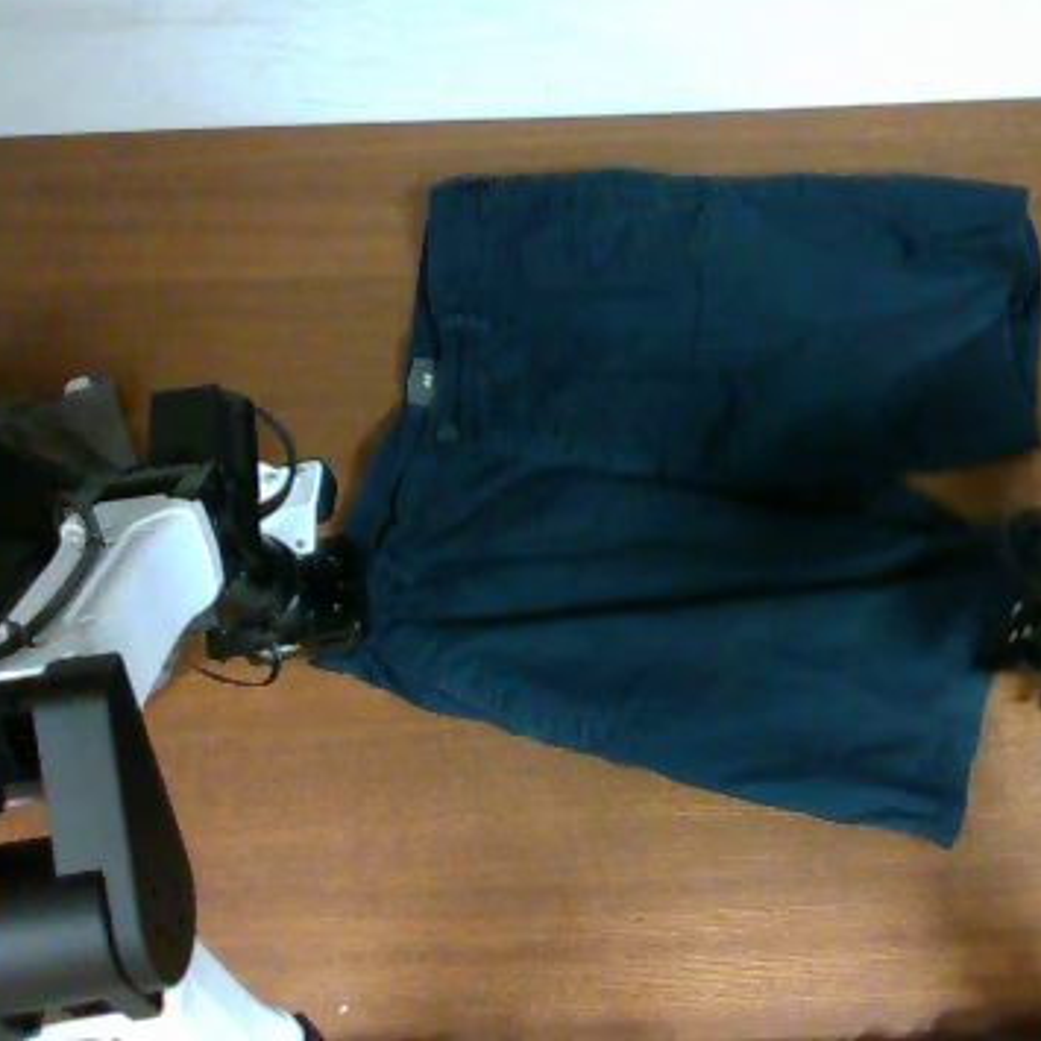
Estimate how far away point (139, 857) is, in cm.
47.5
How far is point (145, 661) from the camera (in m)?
0.566
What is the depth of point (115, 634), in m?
0.535
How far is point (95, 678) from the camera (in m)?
0.477
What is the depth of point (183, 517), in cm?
63.7
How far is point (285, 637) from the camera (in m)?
0.830
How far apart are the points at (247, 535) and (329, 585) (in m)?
0.143
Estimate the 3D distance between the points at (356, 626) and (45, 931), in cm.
37.0
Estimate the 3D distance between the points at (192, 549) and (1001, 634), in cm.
49.9
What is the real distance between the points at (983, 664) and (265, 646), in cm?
45.6
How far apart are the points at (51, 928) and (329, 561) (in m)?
0.395
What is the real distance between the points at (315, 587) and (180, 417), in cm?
13.8
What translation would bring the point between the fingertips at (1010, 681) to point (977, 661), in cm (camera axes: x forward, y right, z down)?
-2.3, -2.7, -1.6
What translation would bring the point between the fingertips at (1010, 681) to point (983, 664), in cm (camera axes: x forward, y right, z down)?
-3.2, -2.5, -1.5
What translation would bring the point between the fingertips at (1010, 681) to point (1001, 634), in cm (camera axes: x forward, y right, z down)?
-3.0, -1.3, -3.4
